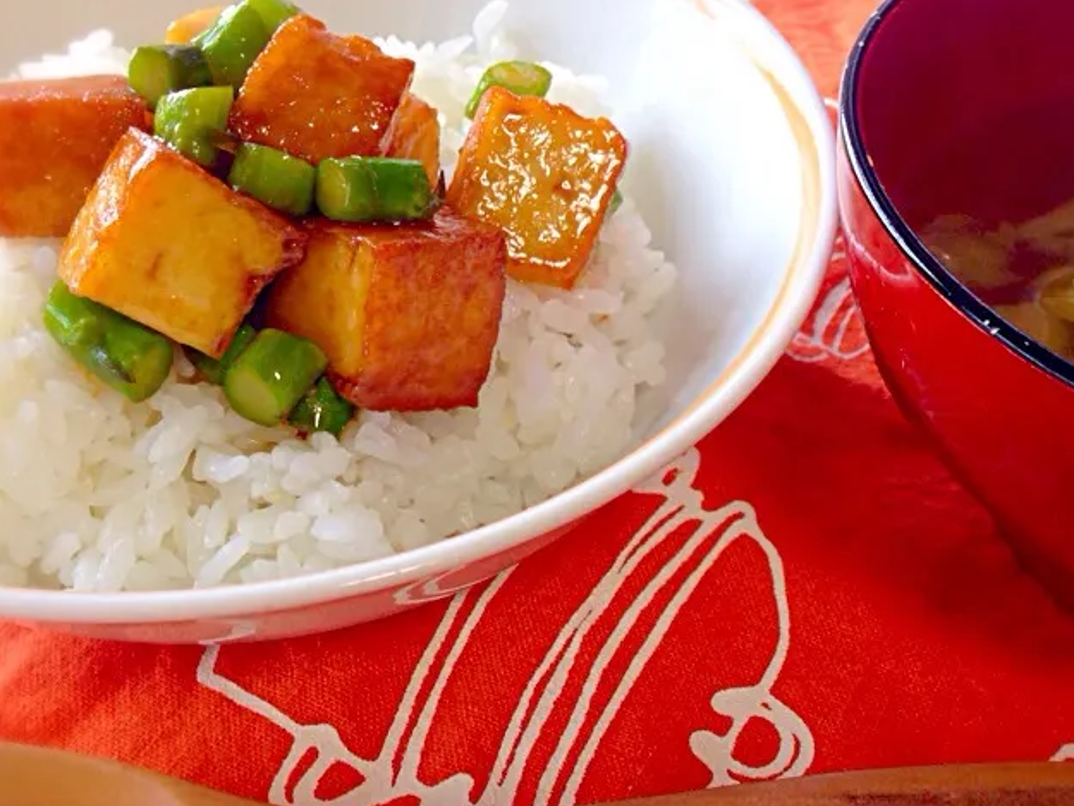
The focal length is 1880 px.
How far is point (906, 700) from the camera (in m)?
0.243
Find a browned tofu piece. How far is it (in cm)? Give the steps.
Location: (174, 244)
Edges: (85, 207), (265, 284)
Size in pixels = √((265 − 85)² + (284 − 207)²) = 196 px
True size ≈ 2.7 cm
Distance from the camera = focal length × true size / size in pixels = 1880 × 2.7 / 196 = 25.9 cm
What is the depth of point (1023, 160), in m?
0.270
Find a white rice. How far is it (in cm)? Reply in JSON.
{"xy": [184, 456], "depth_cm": 27.0}
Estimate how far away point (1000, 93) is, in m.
0.278
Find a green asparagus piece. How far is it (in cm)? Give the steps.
Location: (109, 344)
Edges: (45, 301), (165, 378)
Size in pixels = √((165 − 45)² + (378 − 301)²) = 143 px
True size ≈ 2.0 cm
Distance from the camera = focal length × true size / size in pixels = 1880 × 2.0 / 143 = 26.3 cm
